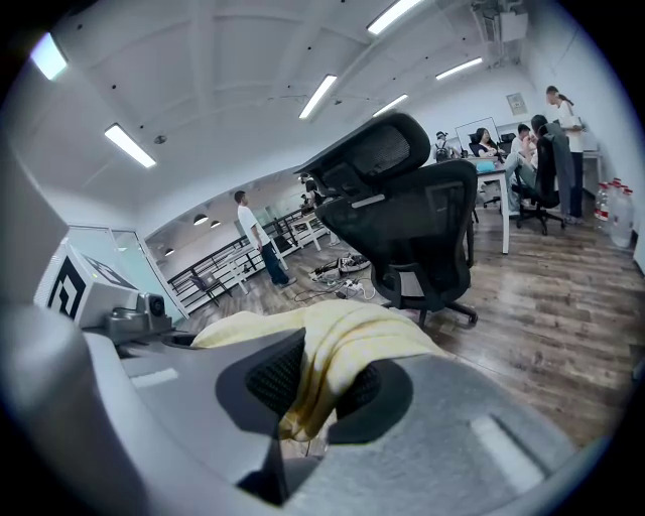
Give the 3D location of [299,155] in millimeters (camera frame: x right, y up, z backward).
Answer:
(-513, 2641, -3643)

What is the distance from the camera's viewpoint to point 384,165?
29.3 centimetres

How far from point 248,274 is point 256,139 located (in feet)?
10.865

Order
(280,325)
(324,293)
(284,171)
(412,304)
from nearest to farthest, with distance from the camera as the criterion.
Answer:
(280,325) < (412,304) < (324,293) < (284,171)

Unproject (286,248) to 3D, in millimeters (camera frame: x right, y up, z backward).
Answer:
(-843, 146, -3908)

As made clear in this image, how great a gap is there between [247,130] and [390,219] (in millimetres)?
4193

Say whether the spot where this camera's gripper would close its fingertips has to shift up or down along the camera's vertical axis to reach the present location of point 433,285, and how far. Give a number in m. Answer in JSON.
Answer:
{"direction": "down", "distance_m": 0.082}

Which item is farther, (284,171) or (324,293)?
(284,171)

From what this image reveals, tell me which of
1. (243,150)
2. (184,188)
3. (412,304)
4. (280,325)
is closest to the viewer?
(280,325)

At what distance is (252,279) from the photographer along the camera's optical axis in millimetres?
3173

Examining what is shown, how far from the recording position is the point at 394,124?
0.727 ft

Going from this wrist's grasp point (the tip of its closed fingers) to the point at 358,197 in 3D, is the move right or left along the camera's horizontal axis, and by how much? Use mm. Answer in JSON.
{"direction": "right", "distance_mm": 100}

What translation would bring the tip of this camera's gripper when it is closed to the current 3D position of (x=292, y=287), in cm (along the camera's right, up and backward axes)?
(-36.7, -42.9, -201.2)

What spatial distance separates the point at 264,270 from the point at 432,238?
3475 mm

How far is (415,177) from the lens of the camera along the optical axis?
279 mm

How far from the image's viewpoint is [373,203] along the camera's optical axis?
371 mm

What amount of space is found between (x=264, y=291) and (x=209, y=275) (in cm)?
122.4

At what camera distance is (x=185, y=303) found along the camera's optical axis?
3.041 meters

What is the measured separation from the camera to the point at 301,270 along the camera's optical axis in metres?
2.557

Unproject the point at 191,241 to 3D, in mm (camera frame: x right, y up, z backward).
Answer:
(-4058, 404, -4014)

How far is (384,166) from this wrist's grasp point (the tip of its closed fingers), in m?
0.345

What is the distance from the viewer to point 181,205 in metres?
2.566

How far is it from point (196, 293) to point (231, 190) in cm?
272.5

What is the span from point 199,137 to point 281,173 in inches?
87.46

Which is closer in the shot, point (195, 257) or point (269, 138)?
point (269, 138)

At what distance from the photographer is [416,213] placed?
356 mm

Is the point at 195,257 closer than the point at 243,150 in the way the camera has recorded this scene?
No
